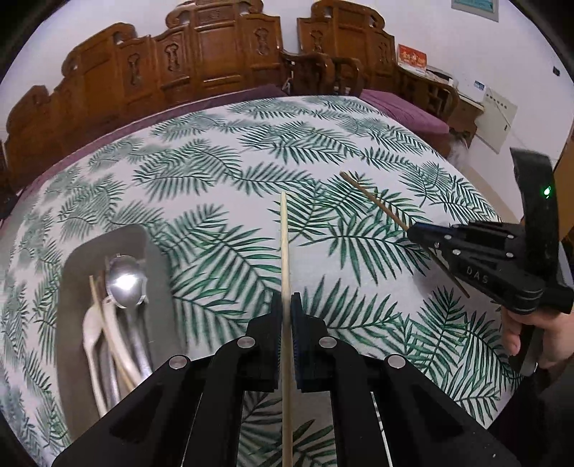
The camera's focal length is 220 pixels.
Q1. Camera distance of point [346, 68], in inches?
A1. 25.9 inches.

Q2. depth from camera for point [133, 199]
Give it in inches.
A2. 11.0 inches.

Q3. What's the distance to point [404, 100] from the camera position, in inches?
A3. 39.5 inches.

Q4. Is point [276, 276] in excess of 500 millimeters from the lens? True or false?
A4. False.

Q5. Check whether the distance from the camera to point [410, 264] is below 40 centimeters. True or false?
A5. True.

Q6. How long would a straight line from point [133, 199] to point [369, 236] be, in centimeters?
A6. 34.1 centimeters.

